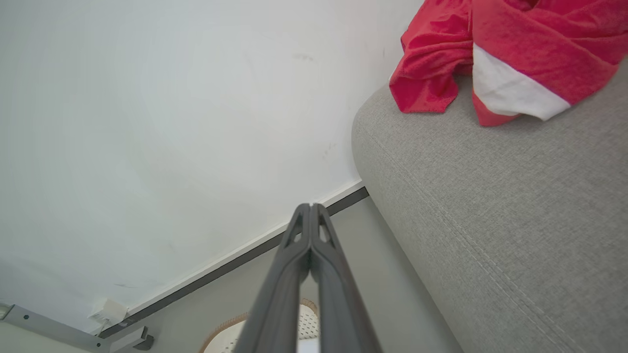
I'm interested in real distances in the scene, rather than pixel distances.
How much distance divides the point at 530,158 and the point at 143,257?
3.107ft

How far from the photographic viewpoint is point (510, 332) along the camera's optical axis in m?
0.15

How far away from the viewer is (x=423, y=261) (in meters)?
0.26

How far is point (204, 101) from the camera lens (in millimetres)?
525

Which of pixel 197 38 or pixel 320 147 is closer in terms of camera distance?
pixel 197 38

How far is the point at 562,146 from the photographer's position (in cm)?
16.7

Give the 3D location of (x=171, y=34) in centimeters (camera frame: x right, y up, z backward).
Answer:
(-27.2, 31.2, -44.7)

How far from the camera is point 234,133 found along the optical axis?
575 millimetres

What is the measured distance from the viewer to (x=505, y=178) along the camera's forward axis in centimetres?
18.6

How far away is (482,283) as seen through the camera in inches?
6.99

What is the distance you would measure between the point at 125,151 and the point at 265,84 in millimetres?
372

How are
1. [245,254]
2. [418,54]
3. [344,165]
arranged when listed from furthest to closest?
1. [245,254]
2. [344,165]
3. [418,54]

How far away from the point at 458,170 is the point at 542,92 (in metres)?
0.08

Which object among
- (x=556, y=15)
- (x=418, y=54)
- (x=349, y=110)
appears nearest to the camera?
(x=556, y=15)

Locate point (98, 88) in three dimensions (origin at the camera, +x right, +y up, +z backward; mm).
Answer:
(-446, 223, -477)

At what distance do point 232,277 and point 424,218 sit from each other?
0.75 metres

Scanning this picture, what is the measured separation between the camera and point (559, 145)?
16.9 centimetres

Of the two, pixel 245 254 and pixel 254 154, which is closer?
pixel 254 154

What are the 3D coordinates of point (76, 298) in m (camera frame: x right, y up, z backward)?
(-0.854, -0.374, -0.820)

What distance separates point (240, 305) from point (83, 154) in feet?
1.86

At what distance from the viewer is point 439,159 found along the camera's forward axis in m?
0.24

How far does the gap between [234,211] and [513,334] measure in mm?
666

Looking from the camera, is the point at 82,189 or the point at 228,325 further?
the point at 82,189
